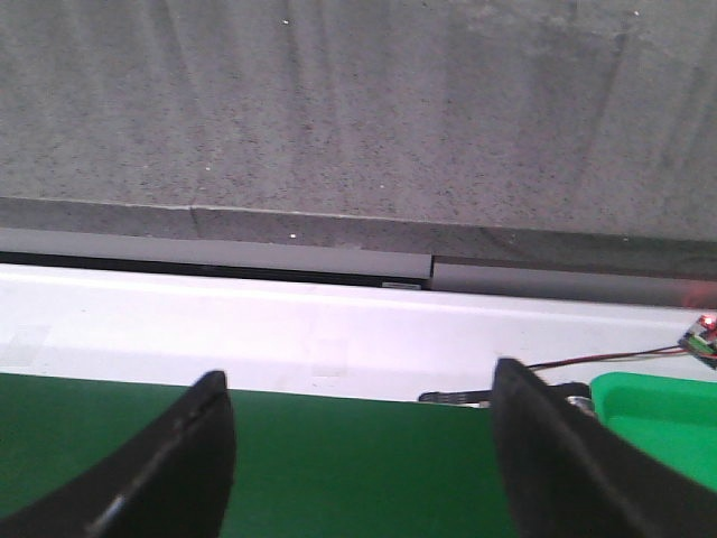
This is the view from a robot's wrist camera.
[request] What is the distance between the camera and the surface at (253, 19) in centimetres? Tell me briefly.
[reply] 82.3 cm or so.
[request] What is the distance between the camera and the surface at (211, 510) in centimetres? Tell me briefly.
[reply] 9.8 cm or so.
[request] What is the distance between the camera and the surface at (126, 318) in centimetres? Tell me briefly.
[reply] 52.4 cm or so.
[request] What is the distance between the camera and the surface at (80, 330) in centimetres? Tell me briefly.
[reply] 51.2 cm or so.
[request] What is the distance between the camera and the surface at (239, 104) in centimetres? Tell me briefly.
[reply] 63.7 cm or so.
